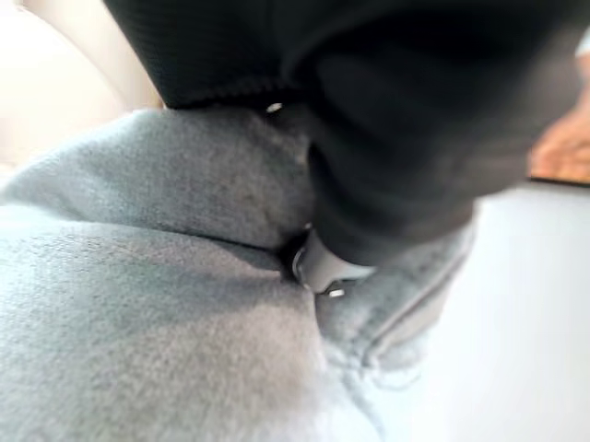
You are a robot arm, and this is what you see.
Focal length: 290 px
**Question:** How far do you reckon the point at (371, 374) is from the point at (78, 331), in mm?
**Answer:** 101

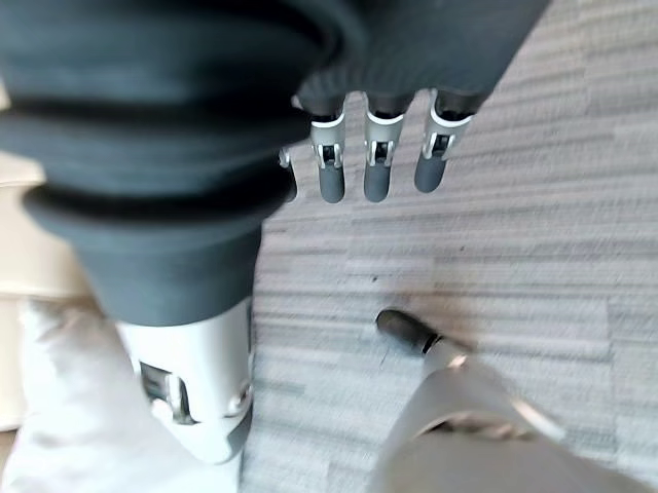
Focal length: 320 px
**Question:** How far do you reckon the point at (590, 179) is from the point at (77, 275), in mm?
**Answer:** 912

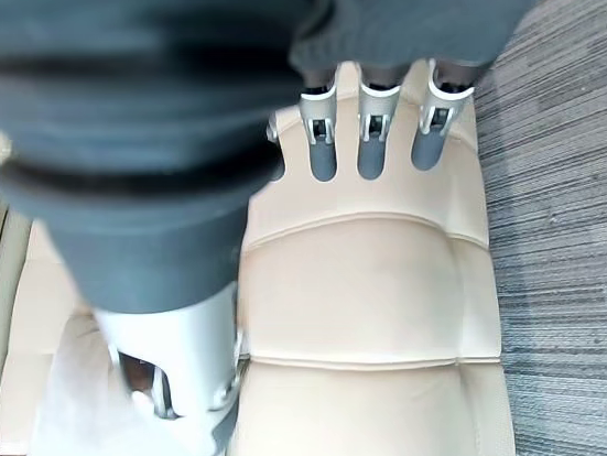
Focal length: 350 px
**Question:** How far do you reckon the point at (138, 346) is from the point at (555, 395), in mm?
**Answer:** 697

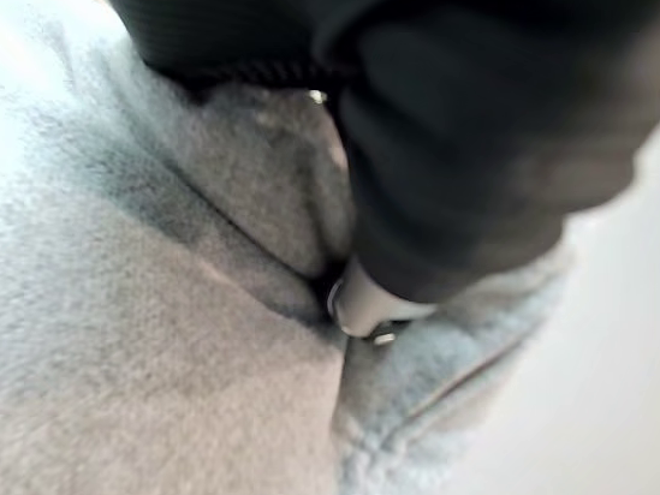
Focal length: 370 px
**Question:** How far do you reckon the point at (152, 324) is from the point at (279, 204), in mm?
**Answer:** 45

